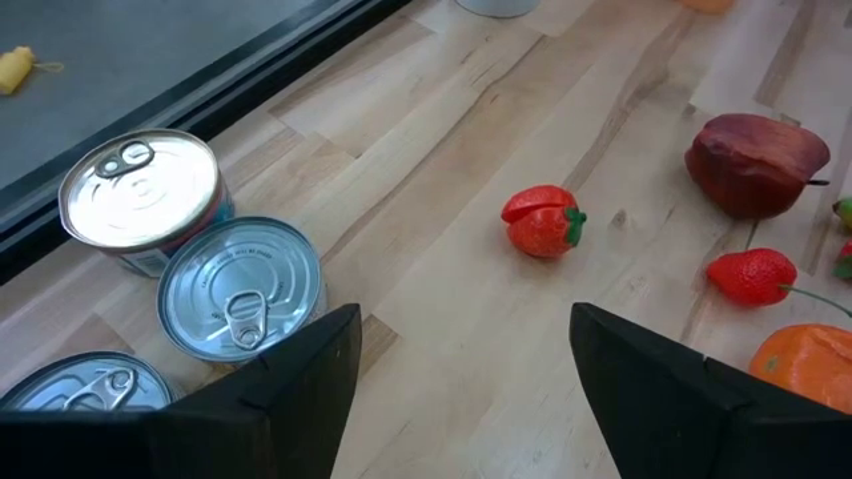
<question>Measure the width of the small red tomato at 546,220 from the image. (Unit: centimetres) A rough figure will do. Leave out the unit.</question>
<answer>5</answer>
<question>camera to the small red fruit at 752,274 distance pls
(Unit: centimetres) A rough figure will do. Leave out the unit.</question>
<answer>26</answer>
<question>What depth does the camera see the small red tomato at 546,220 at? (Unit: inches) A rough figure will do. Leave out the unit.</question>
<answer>10</answer>
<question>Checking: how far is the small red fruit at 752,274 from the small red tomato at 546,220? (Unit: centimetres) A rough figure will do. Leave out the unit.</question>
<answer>13</answer>
